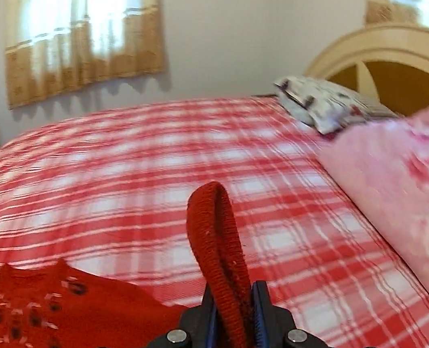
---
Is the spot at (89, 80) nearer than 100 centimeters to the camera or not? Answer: No.
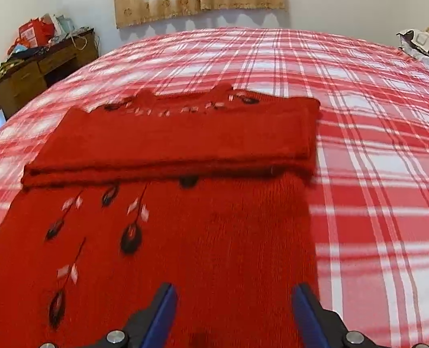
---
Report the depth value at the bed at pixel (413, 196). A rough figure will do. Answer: 18 centimeters.
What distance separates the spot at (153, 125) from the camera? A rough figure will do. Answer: 29 centimeters.
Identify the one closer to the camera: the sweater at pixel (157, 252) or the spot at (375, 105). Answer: The sweater at pixel (157, 252).
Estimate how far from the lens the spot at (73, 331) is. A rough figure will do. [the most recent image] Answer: 13 centimeters.
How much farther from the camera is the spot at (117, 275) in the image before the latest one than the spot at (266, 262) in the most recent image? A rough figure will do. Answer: 19 centimeters.
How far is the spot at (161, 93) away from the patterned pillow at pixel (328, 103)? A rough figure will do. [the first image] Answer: 136 centimeters.
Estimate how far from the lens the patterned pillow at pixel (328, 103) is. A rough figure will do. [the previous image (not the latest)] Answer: 81 centimeters.
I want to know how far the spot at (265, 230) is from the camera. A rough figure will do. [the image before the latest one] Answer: 42 centimeters.
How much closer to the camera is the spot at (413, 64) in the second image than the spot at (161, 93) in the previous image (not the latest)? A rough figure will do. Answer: 126 centimeters.
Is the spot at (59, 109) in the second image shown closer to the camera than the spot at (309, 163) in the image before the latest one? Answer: Yes.
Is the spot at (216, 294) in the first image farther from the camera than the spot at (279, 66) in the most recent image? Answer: No.
